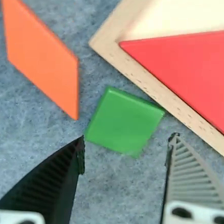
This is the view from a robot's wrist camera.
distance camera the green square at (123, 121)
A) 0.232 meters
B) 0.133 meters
B)
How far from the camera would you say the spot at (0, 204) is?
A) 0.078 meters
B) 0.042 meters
A)
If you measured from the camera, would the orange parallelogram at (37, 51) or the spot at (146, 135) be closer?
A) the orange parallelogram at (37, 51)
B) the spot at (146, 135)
A)
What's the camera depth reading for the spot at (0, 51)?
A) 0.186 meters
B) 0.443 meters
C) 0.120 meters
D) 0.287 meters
C)
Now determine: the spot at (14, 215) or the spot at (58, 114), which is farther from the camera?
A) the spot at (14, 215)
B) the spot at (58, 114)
B)
